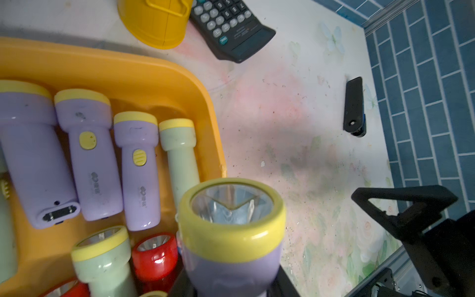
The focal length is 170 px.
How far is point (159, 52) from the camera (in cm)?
24.5
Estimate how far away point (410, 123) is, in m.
0.548
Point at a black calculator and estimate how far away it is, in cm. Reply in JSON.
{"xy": [235, 34], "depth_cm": 28.1}
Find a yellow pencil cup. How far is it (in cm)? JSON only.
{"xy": [155, 20], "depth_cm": 20.2}
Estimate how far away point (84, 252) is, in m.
0.146
